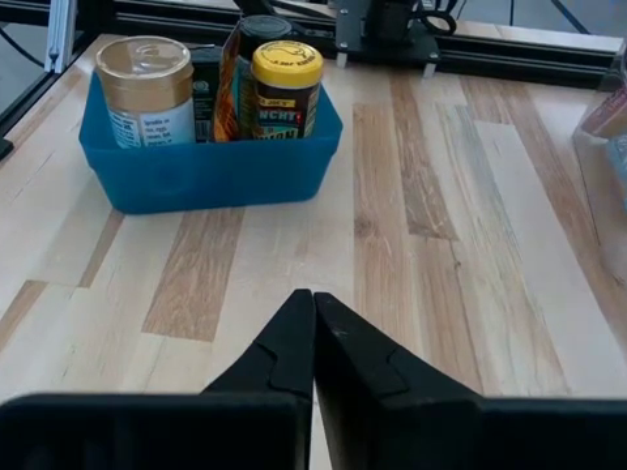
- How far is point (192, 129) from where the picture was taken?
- 29.0 centimeters
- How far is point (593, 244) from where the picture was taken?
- 36.3 centimeters
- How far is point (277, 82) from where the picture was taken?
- 28.1 centimeters
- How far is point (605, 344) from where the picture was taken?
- 29.8 centimeters
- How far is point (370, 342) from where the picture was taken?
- 7.6 centimeters
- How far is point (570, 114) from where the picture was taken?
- 50.9 centimeters
